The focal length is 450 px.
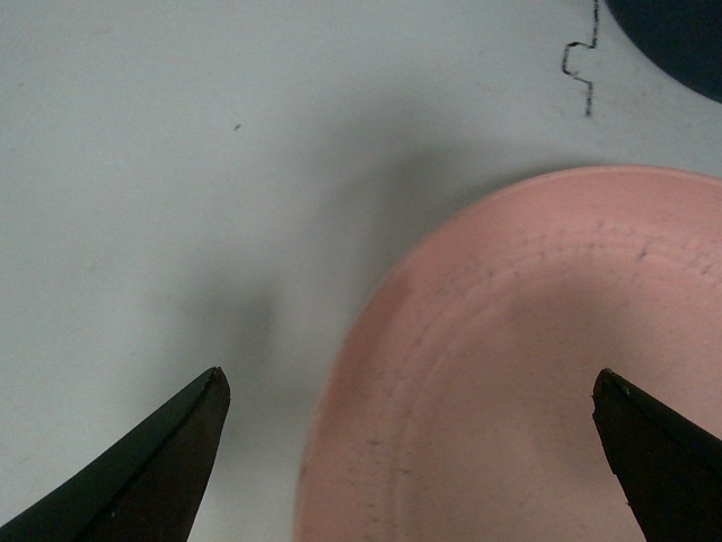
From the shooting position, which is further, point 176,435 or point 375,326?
point 375,326

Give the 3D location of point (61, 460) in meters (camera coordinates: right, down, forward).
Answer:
(-0.097, 0.059, 0.145)

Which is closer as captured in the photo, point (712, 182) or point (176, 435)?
point (176, 435)

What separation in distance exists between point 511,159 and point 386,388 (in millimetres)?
110

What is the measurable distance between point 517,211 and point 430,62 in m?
0.089

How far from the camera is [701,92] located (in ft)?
0.666

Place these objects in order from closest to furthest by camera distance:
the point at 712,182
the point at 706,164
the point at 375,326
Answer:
the point at 375,326 < the point at 712,182 < the point at 706,164

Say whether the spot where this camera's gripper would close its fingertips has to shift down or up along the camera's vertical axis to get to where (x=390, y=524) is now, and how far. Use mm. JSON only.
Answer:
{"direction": "down", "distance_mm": 55}

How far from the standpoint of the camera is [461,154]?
0.608 feet

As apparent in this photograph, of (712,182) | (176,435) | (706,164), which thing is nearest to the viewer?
(176,435)

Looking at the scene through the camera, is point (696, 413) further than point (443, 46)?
No

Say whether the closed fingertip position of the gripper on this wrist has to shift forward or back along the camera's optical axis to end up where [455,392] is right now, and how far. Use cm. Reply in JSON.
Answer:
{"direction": "forward", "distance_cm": 5.1}

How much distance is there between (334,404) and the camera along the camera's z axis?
0.128 metres

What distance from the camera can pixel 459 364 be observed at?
0.154 metres

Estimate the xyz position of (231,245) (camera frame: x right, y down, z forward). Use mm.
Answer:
(-48, -12, 169)

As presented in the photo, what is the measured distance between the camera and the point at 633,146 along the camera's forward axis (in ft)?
0.636

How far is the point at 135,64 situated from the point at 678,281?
234 mm

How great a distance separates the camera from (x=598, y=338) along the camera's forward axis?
0.537ft

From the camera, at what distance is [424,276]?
14.2 cm

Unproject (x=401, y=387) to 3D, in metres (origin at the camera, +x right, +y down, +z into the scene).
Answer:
(0.013, 0.035, 0.144)

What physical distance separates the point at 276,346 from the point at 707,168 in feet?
0.648

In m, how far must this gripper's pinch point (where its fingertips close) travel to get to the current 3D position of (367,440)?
0.046

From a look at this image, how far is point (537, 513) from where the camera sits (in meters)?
0.146

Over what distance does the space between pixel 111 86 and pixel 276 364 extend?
133mm

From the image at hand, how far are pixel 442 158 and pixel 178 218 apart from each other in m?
0.107

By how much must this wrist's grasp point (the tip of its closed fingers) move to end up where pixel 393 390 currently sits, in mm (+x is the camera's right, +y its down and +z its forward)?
(1, 14, 41)

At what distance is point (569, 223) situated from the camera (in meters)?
0.161
